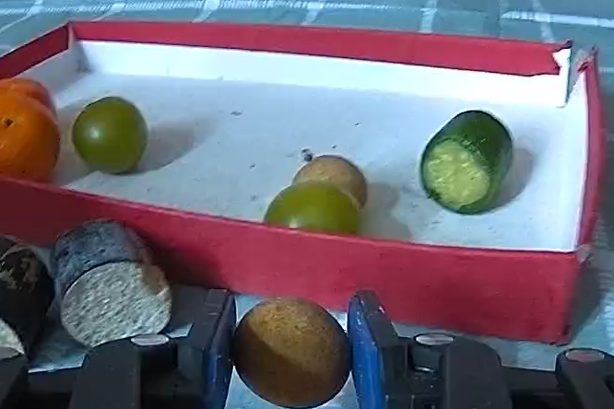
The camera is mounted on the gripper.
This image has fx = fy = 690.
(1) In a depth map where nearer surfaces are rendered brighter, which of the green round fruit @ column 110, row 134 or the tan round fruit @ column 289, row 350 would appear brighter?
Solution: The tan round fruit
(2) When painting this scene from back to front, would the tan round fruit @ column 289, row 350 be painted before the green round fruit @ column 110, row 134?
Solution: No
(3) Would a robot that believes the tan round fruit @ column 289, row 350 is further right than the green round fruit @ column 110, row 134 in this view be mistaken?
Solution: No
(4) Assuming x increases rightward, does the green round fruit @ column 110, row 134 have a smaller x-coordinate than the image's centre pixel?
Solution: Yes
